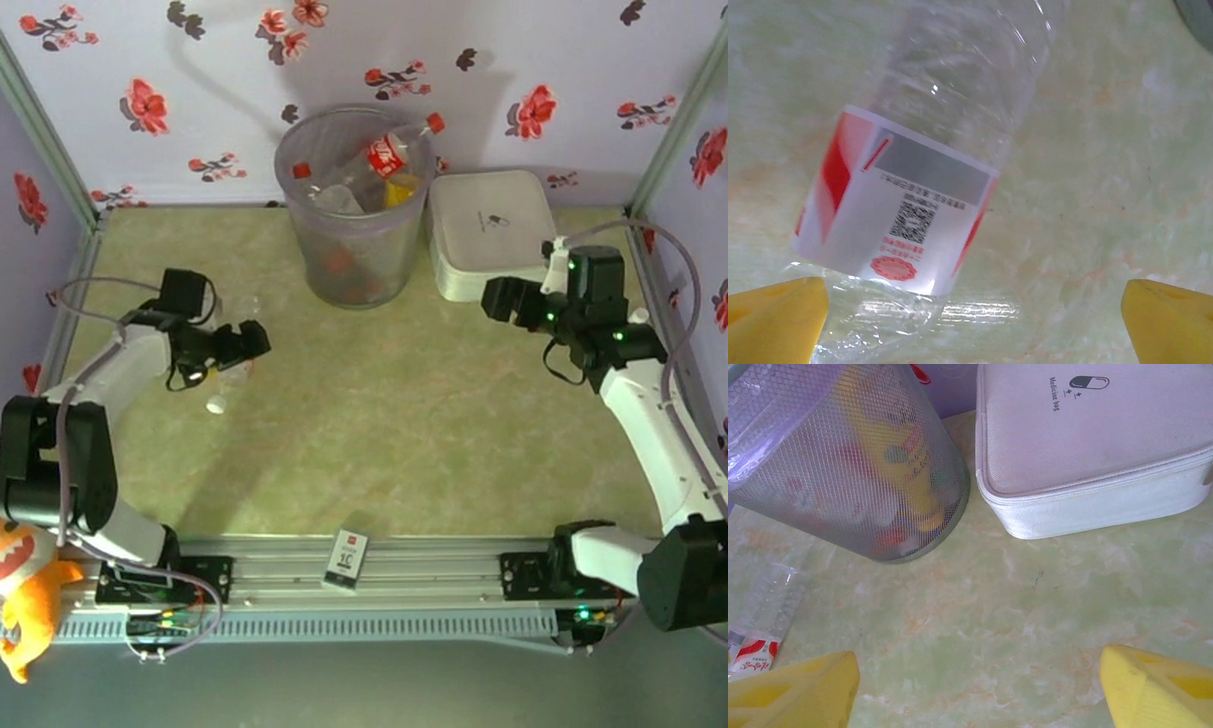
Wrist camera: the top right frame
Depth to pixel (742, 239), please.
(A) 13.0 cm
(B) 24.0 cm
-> A
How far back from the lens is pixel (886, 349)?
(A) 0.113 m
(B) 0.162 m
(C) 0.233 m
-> B
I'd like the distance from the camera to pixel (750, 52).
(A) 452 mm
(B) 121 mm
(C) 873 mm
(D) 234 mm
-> B
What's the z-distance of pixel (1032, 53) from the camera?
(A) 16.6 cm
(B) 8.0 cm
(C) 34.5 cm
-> A
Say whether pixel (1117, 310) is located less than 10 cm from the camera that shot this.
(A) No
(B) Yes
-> A
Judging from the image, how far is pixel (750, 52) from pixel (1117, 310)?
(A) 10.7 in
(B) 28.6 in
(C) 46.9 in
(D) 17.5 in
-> A
